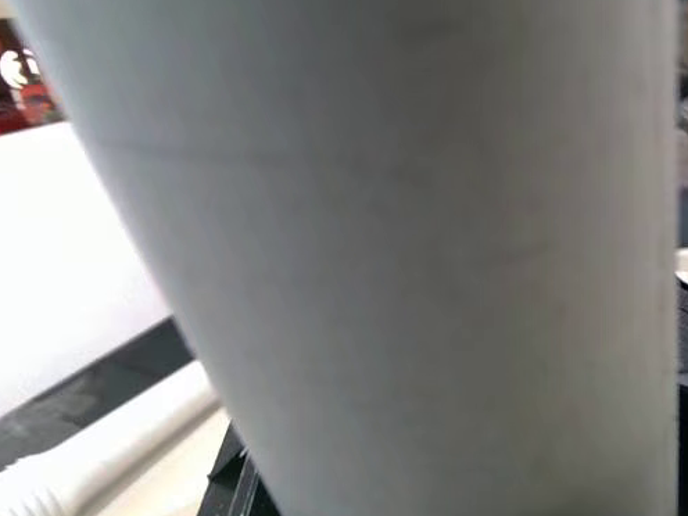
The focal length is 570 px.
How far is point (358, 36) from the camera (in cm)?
4.4
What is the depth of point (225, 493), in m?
0.067
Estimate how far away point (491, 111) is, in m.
0.047
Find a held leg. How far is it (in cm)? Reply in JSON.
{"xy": [391, 140], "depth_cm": 4.7}
